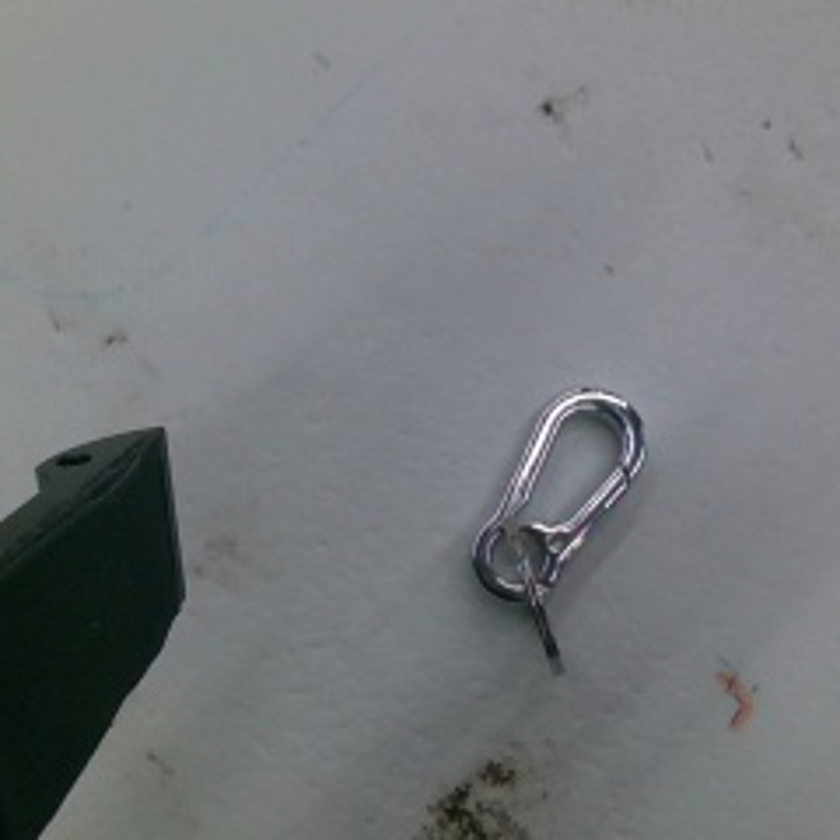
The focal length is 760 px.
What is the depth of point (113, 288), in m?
0.170
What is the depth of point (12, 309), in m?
0.169
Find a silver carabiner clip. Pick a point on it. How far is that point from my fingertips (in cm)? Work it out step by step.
Where the fingertips would meet: pixel (527, 462), depth ~ 11.2 cm
Silver carabiner clip: pixel (544, 540), depth ~ 15.4 cm
Forward = object depth - fingertip depth = 15.4 - 11.2 = 4.2 cm
Right of the fingertips ~ 0.7 cm
Down from the fingertips ~ 1.8 cm
Straight-line distance = sqrt(forward**2 + right**2 + down**2) = sqrt(4.2**2 + 0.7**2 + 1.8**2) = 4.6 cm
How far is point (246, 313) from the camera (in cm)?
16.8
